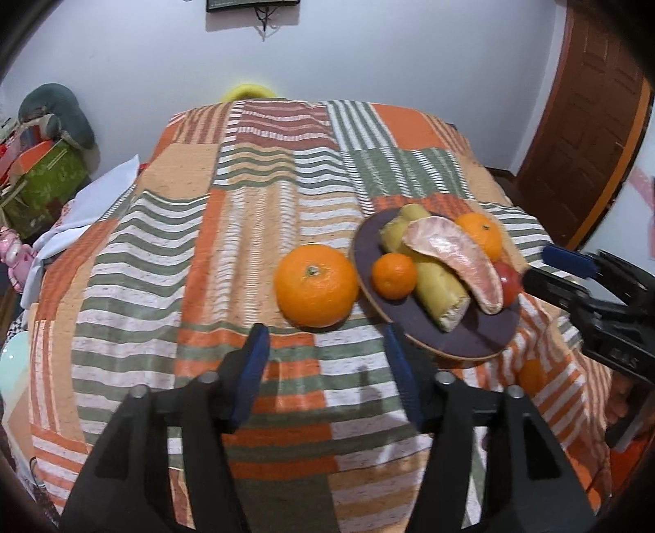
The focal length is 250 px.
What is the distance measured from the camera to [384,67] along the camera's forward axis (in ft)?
3.16

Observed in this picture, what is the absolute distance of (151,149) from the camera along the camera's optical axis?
3.162 feet

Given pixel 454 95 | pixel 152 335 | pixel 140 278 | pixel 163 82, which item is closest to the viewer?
pixel 152 335

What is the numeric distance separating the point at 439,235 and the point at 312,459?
0.19 meters

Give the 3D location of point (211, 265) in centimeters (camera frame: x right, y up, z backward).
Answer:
(-10.2, -0.1, -20.1)

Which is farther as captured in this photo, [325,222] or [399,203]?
[399,203]

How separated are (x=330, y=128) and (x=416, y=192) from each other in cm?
21.0

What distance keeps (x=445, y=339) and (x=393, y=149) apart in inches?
12.84

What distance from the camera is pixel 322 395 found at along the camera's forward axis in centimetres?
15.6

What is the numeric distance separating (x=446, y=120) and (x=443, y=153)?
1.24 meters

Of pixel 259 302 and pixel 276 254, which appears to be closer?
pixel 259 302

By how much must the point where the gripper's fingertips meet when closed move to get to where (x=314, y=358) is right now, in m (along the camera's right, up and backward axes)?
(-0.010, -0.033, -0.043)

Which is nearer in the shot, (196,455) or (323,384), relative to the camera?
(196,455)

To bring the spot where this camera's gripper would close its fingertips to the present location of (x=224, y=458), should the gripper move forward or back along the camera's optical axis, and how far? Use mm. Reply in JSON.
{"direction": "back", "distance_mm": 86}

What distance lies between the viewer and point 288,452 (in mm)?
127

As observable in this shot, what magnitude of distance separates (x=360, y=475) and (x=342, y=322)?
0.12 meters

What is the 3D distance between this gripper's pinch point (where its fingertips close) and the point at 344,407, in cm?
6.8

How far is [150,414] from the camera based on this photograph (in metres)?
0.05

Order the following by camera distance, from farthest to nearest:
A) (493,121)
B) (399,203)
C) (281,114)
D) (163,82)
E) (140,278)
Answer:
(493,121) → (163,82) → (281,114) → (399,203) → (140,278)

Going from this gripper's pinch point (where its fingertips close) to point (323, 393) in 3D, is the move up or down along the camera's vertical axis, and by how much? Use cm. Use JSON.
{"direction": "down", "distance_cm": 5.4}

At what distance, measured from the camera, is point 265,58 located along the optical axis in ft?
2.70

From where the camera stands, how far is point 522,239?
0.972 ft

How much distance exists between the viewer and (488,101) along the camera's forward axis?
115.3 centimetres

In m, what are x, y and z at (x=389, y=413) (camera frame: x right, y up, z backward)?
(0.042, -0.105, -0.151)

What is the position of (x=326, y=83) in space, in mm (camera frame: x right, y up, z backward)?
(-9, 874, -993)

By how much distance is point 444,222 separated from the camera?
7.79 inches

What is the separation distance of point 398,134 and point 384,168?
0.412ft
